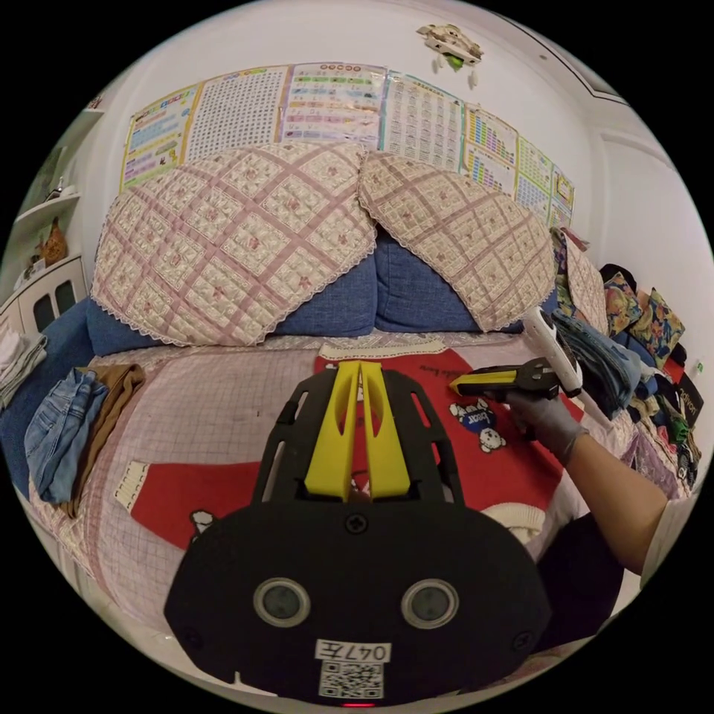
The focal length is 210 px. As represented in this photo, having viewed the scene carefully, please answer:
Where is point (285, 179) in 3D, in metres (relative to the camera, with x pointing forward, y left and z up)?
(0.461, 0.219, 0.546)

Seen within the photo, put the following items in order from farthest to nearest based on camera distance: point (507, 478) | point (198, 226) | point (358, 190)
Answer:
point (358, 190)
point (198, 226)
point (507, 478)

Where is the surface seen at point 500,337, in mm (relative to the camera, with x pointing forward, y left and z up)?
(795, -622, 107)

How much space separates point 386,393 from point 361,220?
0.676 m

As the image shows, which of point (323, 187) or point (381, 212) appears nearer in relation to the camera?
point (323, 187)

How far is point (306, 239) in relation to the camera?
20.70 inches

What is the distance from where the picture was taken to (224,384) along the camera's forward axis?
437 mm

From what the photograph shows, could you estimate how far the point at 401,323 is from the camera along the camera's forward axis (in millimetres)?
725

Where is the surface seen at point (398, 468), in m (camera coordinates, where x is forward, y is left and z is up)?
(0.067, -0.014, -0.037)

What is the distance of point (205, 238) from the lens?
0.441 metres

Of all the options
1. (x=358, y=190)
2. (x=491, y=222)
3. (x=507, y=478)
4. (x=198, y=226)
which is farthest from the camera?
(x=491, y=222)

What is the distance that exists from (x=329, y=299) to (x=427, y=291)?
0.329 metres

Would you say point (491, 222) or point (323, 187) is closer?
point (323, 187)

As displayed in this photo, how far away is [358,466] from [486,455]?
24.7cm

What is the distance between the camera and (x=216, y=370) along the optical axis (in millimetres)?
472

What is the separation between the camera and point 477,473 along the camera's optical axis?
30.5 cm

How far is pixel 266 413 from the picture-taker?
0.389 metres

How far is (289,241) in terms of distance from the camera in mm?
513

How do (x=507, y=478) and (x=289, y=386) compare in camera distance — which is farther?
(x=289, y=386)

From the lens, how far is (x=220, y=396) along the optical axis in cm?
40.6

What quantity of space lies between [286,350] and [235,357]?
0.150m

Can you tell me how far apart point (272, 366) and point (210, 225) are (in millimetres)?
462

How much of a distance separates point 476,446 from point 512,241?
88.0 cm
